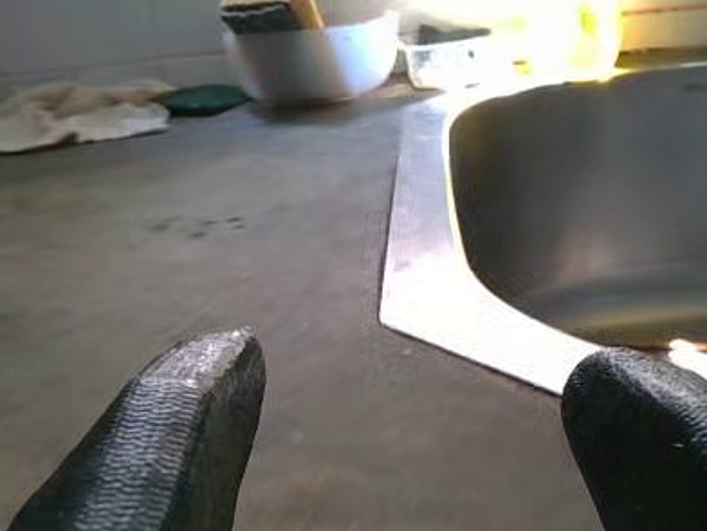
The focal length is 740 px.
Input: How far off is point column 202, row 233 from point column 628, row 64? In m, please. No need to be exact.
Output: 0.41 m
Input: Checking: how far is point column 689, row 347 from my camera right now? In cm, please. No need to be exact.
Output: 54 cm
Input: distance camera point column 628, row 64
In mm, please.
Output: 572 mm
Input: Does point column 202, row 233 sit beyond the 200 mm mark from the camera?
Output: yes
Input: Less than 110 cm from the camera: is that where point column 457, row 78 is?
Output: yes
